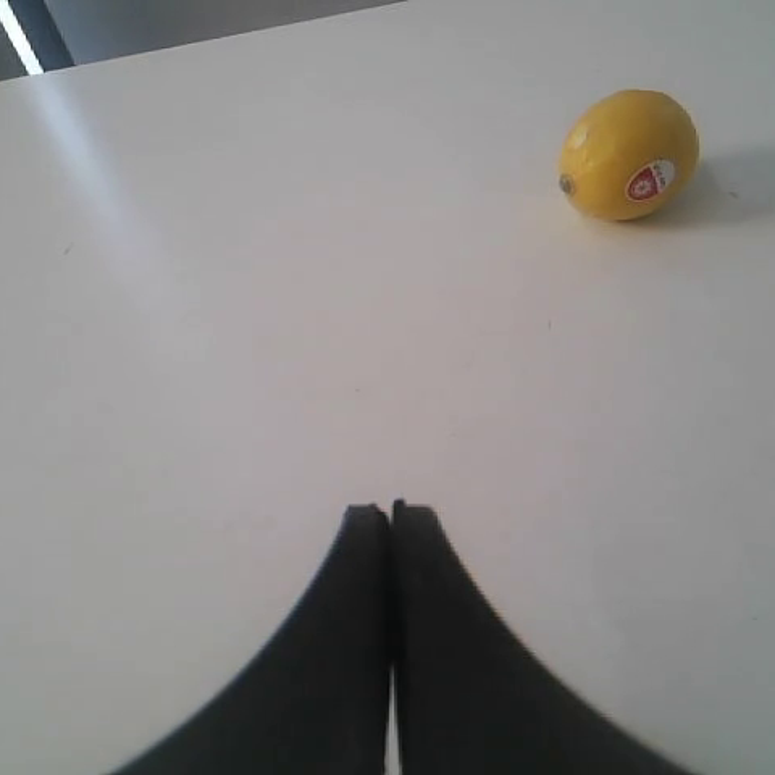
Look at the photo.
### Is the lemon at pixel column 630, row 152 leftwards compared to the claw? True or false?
false

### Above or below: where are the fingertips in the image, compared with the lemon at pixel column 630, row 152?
Below.

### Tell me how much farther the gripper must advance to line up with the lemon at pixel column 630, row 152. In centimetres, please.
Roughly 25.1 cm.

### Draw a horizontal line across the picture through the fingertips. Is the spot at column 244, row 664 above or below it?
Below.

